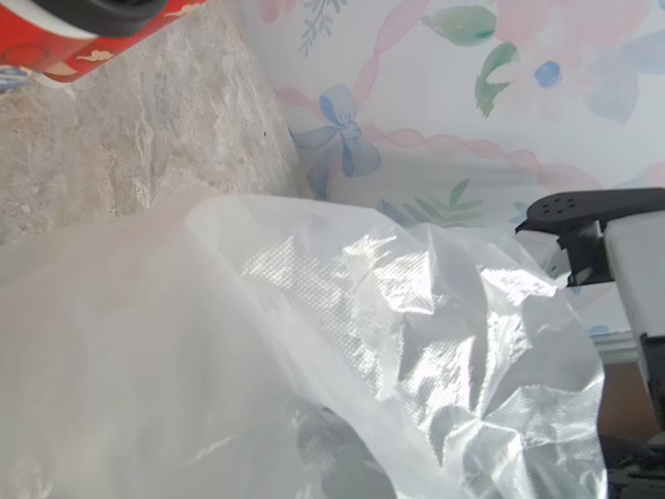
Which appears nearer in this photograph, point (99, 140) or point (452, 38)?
point (99, 140)

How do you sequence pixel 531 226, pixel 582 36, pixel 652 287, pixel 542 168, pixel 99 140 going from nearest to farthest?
pixel 99 140 → pixel 652 287 → pixel 531 226 → pixel 582 36 → pixel 542 168

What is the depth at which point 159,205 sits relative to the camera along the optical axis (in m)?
0.35

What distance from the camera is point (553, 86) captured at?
0.70m

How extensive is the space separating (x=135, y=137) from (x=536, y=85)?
1.832ft

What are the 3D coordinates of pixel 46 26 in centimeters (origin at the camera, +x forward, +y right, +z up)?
(9.5, -6.8, 5.1)

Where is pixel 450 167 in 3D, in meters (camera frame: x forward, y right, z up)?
(0.757, 0.162, 0.114)

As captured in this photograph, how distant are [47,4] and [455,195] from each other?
2.390ft

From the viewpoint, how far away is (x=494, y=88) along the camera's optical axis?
0.70 metres

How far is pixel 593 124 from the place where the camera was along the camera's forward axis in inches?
28.05

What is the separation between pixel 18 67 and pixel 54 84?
188 mm

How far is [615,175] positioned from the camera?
2.413 ft

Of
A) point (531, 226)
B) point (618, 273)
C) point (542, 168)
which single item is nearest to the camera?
point (618, 273)

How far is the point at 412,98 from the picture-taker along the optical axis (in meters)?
0.72

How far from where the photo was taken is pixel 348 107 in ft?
2.42

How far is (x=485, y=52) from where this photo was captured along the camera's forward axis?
685 mm

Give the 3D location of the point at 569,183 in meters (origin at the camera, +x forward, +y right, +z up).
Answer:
(0.748, 0.310, 0.083)

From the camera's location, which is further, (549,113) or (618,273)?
(549,113)

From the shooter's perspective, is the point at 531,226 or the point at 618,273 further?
the point at 531,226

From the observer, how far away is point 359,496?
124 millimetres

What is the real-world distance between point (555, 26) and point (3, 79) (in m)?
0.69

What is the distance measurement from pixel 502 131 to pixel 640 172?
170 millimetres

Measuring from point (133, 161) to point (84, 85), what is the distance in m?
0.06
